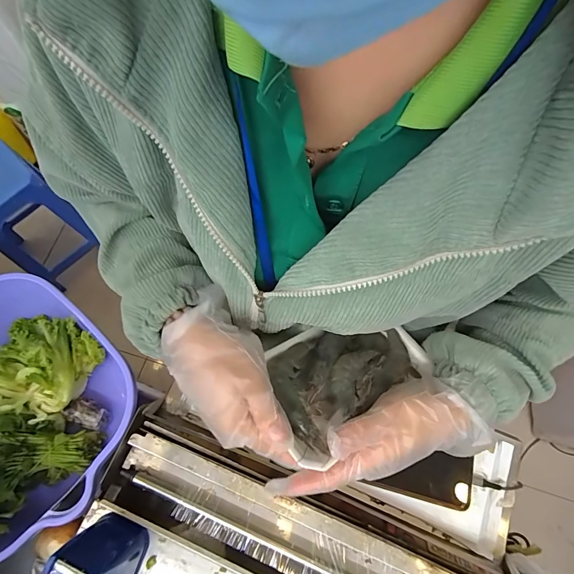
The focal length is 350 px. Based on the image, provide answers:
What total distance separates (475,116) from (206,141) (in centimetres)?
14.1

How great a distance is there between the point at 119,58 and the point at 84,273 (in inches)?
56.40

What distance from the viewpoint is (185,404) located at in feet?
1.501

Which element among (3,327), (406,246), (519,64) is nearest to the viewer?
(519,64)

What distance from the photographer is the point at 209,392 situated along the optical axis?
10.26 inches

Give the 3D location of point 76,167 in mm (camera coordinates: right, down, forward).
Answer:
(-177, -96, 303)

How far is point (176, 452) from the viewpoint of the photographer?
1.251 feet

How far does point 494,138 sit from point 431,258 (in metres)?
0.073

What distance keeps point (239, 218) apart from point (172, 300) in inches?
3.84

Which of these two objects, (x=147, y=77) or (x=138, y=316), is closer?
(x=147, y=77)

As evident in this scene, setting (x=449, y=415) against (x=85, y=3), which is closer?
(x=85, y=3)

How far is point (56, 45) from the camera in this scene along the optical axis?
0.623 feet

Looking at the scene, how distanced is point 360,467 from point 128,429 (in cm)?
27.4

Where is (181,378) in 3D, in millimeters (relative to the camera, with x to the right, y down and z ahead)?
(-85, 76, 272)

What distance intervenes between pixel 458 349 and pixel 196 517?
12.65 inches

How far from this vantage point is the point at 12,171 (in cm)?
112.2

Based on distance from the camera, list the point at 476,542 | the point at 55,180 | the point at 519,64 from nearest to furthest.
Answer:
the point at 519,64 → the point at 55,180 → the point at 476,542

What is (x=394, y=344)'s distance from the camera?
373 mm

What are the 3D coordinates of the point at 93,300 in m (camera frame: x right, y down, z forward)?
(-0.772, 0.069, 1.374)

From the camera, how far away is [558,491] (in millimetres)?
1217

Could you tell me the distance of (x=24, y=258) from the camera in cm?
126.4

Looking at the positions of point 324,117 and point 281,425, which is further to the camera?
point 281,425

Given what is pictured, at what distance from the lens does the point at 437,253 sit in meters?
0.226
